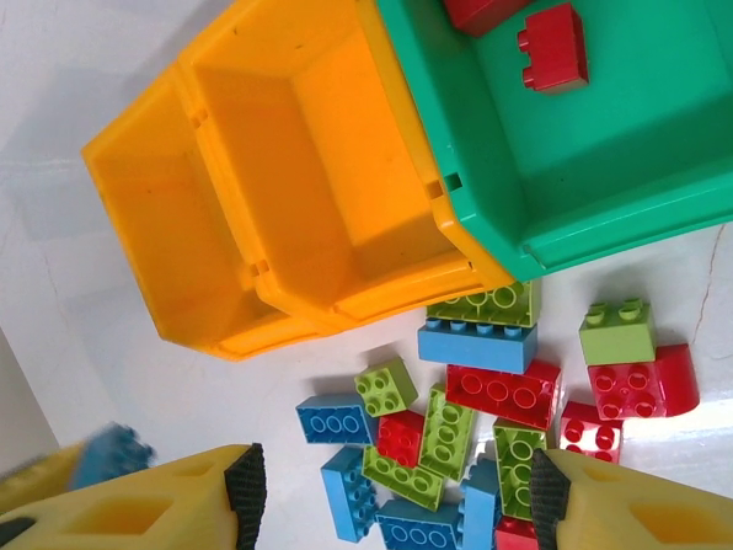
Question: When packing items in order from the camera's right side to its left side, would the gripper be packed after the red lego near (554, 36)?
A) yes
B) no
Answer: A

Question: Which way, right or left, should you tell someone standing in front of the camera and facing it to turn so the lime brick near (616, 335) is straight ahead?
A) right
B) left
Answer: B

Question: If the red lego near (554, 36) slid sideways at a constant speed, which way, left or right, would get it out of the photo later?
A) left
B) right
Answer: A

